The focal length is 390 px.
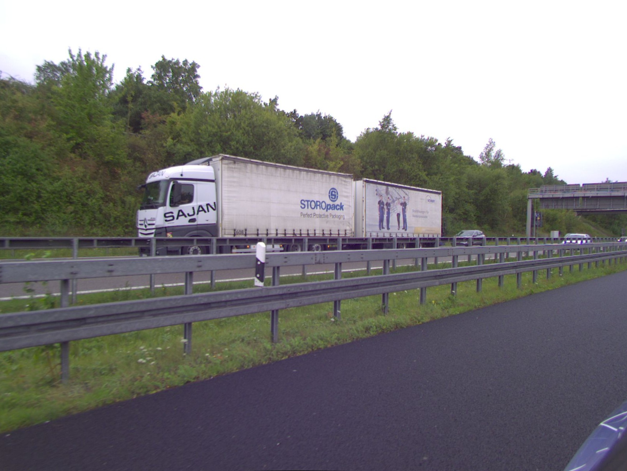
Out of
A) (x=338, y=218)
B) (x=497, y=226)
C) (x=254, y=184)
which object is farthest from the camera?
(x=497, y=226)

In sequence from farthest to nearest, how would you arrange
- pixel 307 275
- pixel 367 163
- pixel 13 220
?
1. pixel 367 163
2. pixel 13 220
3. pixel 307 275

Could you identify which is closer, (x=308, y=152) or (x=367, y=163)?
(x=308, y=152)

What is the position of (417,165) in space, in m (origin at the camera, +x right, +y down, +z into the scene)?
(12.35, -7.98, 46.40)

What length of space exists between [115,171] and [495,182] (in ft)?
169

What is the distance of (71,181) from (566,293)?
25.7 meters

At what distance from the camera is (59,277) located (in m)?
3.66

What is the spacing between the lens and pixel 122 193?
83.7 feet

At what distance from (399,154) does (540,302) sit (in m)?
42.7

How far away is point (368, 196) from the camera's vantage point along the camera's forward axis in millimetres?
20925

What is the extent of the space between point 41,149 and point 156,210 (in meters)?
15.7

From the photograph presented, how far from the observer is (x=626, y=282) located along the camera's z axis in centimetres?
1246

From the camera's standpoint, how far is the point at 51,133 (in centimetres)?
2450

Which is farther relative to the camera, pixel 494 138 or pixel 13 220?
pixel 494 138

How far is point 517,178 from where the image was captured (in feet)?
229

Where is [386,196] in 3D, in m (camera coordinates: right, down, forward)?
(4.13, -2.13, 22.04)

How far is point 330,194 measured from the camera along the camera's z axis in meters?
18.9

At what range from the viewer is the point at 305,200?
702 inches

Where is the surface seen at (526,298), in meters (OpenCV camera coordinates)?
(4.92, 1.39, 9.17)

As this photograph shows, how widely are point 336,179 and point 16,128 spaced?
19890 mm

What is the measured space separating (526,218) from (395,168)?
37.5m

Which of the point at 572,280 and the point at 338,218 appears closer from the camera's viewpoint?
the point at 572,280

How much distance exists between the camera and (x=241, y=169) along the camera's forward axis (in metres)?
15.4
